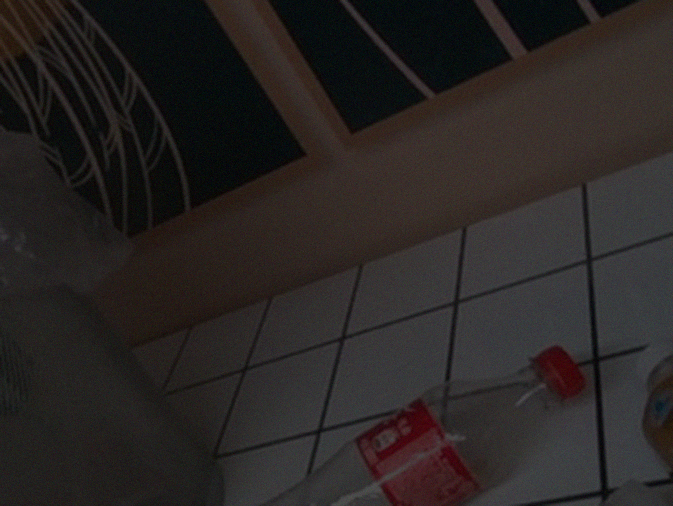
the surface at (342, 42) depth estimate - 66 cm
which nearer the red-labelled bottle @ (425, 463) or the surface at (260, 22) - the red-labelled bottle @ (425, 463)
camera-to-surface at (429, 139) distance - 70 cm
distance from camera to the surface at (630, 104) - 65 cm
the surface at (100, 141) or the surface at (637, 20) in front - the surface at (637, 20)
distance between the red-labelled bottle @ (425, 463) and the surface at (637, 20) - 36 cm
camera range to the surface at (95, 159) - 76 cm
